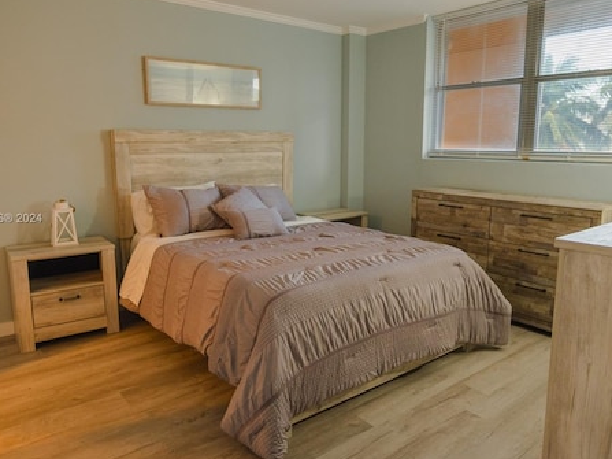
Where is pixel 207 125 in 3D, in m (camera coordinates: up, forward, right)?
(0.86, 3.82, -0.82)

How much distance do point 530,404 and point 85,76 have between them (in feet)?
11.2

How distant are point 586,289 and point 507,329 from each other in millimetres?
1794

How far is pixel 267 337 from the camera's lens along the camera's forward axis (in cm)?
197

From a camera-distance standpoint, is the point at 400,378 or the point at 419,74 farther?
the point at 419,74

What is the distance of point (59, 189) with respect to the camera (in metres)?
3.22

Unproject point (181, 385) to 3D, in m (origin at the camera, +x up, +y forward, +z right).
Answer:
(-0.85, 2.55, -0.68)

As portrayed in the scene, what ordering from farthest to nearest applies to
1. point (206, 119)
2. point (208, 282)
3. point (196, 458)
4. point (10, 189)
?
point (206, 119) > point (10, 189) > point (208, 282) > point (196, 458)

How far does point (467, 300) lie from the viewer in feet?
8.98

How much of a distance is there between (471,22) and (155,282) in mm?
3310

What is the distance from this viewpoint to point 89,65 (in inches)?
127

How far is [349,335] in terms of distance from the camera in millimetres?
2190

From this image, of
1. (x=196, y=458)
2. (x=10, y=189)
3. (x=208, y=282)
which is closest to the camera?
(x=196, y=458)

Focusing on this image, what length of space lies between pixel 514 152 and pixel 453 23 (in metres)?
1.27

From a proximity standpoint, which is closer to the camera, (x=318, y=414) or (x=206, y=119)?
(x=318, y=414)

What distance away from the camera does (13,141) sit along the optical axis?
3.02 m

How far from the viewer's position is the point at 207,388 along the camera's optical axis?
2.52 meters

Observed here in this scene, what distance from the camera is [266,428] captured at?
6.24ft

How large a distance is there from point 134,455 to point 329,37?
3865 mm

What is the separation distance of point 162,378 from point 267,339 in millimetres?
996

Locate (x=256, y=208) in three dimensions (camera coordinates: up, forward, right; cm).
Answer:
(15, 327, -35)

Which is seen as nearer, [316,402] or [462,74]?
[316,402]

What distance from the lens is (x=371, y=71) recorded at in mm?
4596
